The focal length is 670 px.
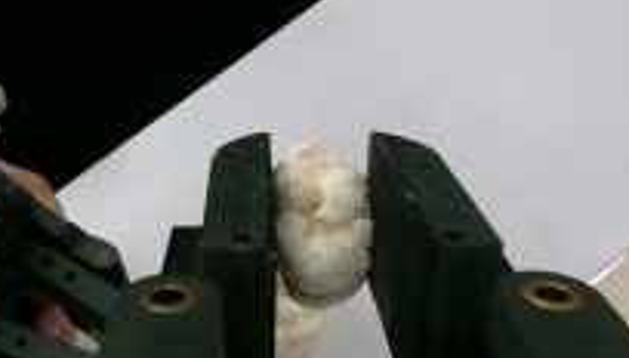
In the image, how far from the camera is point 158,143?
47.1cm

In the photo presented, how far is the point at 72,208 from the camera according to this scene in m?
0.470

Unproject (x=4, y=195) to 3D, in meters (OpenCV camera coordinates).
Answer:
(-0.106, 0.006, 0.222)

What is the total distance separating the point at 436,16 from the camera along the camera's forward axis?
400 mm

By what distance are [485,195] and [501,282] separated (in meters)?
0.215

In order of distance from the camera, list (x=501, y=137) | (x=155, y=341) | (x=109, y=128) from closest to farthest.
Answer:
(x=155, y=341)
(x=501, y=137)
(x=109, y=128)

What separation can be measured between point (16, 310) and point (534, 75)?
0.805ft

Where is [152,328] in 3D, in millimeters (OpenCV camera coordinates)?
(-16, 15, 66)

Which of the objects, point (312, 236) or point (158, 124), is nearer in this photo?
point (312, 236)

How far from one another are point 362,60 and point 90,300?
248mm

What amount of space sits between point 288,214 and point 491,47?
0.274m

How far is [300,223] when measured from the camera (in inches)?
4.10

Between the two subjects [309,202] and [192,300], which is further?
[309,202]

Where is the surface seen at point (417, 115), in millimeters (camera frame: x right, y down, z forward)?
(52, -33, 345)

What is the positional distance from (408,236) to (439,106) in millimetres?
263

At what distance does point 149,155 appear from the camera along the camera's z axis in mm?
466

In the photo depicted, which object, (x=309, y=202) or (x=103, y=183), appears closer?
(x=309, y=202)

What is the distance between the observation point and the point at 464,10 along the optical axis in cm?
39.0

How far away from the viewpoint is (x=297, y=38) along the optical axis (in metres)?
0.474

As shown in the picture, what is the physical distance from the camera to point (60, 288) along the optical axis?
8.50 inches

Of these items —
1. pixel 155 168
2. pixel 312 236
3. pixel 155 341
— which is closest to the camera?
pixel 155 341

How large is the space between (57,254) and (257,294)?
0.166 metres

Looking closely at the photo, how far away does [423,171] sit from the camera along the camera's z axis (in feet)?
0.307
